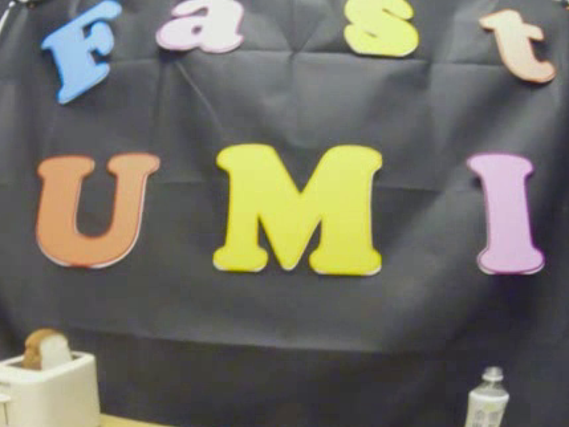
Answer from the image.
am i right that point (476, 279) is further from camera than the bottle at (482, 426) Yes.
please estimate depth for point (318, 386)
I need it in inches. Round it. About 31in from the camera.
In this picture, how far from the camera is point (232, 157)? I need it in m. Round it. Its depth is about 0.90m.
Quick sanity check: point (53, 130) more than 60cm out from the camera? Yes.
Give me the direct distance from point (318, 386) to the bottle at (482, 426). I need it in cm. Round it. Somewhere around 37cm.
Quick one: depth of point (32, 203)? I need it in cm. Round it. I'd estimate 90cm.
